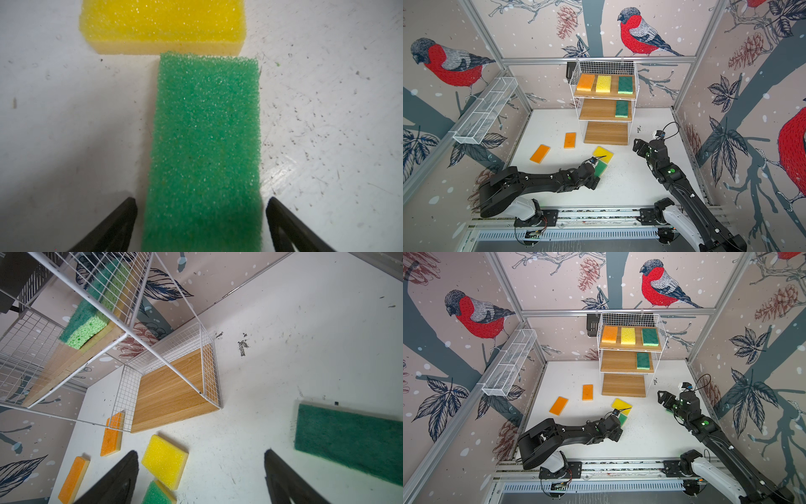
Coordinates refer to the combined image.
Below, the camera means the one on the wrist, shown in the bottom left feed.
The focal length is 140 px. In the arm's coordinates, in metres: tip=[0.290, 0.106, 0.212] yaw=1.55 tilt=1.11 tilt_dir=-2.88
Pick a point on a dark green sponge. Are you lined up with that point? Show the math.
Dark green sponge: pixel (349, 439)
Spot straight below the gripper: (258, 465)
Offset right in the picture ≈ 0.127 m
Offset up in the picture ≈ 0.025 m
Picture right, in the arm's axes = (cos(yaw), sin(yaw)) = (cos(1.55), sin(1.55)) = (0.021, 1.000)
Picture up, in the arm's axes = (-sin(yaw), cos(yaw)) = (-1.000, 0.021)
Move = offset right × picture right + offset up × picture up = 0.127 × (0.021, 1.000) + 0.025 × (-1.000, 0.021) = (-0.022, 0.128) m
Goal = tip + move = (0.290, 0.106) + (-0.022, 0.128) = (0.268, 0.234) m
Distance to move = √((-0.022)² + 0.128²) = 0.130 m
Lined up (within 0.02 m)? 0.130 ≥ 0.02, so no
